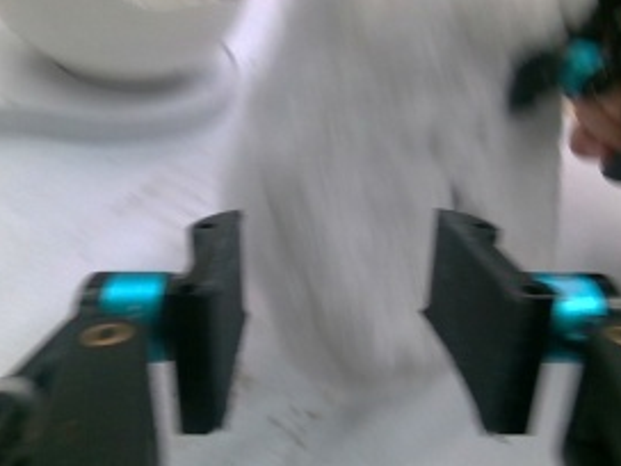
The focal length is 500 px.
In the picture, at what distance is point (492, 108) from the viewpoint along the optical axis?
0.555 ft

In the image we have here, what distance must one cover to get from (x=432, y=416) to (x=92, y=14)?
0.717 feet

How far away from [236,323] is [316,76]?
0.086 m

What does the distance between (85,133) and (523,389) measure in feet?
0.759

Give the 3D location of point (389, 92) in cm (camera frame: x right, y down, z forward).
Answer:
(2.4, -4.3, 15.5)

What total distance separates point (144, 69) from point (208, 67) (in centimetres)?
7.5

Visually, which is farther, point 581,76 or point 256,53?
point 256,53

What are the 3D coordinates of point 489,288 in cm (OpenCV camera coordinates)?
(3.0, 1.0, 8.5)

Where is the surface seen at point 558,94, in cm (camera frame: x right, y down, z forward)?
(8.5, -4.7, 17.3)

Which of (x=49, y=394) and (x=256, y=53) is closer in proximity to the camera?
(x=49, y=394)

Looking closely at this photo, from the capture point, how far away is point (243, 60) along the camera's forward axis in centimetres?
37.0

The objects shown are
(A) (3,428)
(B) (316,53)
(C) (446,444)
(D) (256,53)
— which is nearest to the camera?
(A) (3,428)

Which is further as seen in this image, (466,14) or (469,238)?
(466,14)

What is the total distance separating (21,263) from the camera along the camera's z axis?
0.183 metres

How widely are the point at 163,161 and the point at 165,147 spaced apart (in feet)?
0.041

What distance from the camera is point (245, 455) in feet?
0.500

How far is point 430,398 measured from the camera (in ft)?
0.616

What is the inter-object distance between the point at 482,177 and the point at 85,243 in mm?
155

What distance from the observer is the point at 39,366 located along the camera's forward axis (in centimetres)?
6.6

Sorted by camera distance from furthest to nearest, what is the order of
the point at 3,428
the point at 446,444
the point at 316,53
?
the point at 446,444, the point at 316,53, the point at 3,428

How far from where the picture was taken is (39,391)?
63mm

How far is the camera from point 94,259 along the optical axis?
0.193 meters

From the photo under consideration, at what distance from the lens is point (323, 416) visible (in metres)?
0.170
